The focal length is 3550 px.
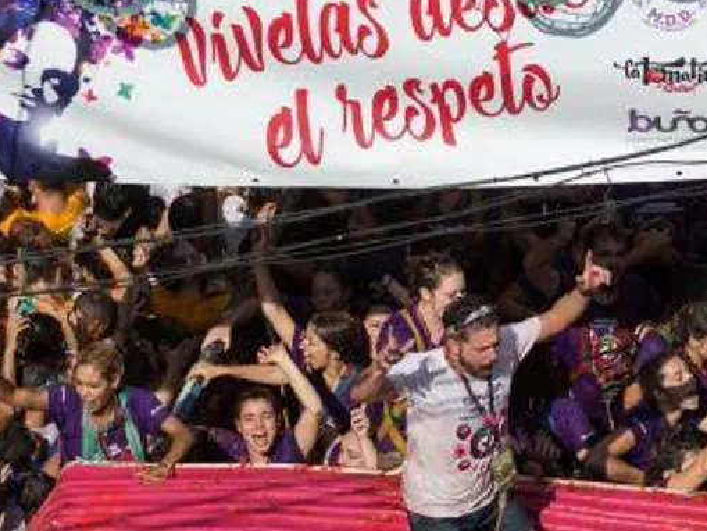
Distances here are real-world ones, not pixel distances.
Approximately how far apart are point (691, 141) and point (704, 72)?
0.89 feet

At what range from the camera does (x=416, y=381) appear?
474 inches

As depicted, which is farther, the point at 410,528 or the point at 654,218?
the point at 654,218

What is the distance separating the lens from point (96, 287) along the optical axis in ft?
47.8

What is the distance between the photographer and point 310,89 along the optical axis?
13889mm

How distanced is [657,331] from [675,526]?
6.31 ft

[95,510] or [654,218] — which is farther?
[654,218]

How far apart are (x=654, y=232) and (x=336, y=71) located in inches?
64.9

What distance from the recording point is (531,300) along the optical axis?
47.9ft

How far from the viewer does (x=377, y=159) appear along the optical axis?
548 inches

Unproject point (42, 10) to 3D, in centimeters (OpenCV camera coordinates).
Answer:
(-122, -100, 1394)

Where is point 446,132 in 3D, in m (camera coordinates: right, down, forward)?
(0.36, -0.52, 13.83)

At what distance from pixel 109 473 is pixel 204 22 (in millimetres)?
1903

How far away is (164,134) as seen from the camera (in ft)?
45.9

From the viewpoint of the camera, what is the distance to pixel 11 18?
14.0 m

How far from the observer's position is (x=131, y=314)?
14985 mm

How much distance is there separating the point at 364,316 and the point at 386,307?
0.36 ft

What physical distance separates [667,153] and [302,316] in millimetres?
1891

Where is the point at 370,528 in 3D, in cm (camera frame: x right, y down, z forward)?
(6, 92, 1239)

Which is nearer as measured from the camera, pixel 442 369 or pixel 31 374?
pixel 442 369

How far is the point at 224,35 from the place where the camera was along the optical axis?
13.8 m
